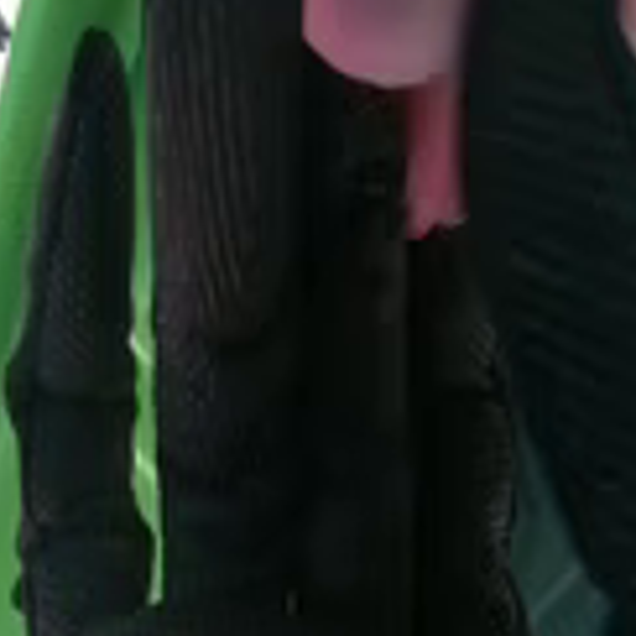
1. When you look at this photo, can you tell me which of the two, point (x=560, y=622) or point (x=28, y=44), is positioned farther away from the camera that took it? Answer in a sentence.
Between point (x=560, y=622) and point (x=28, y=44), the greater distance from the camera belongs to point (x=28, y=44).
2. Find the distance between point (x=33, y=179) and the camera. Answer in a sentence.
The picture puts point (x=33, y=179) at a depth of 1190 millimetres.
3. Along the viewing direction, how far away is point (x=560, y=607)? Answer in a sentence.
The range from the camera to point (x=560, y=607) is 758 millimetres.
4. How far are point (x=28, y=44) and point (x=560, y=607) from each other? Answer in a sentence.
The distance of point (x=28, y=44) from point (x=560, y=607) is about 1128 millimetres.
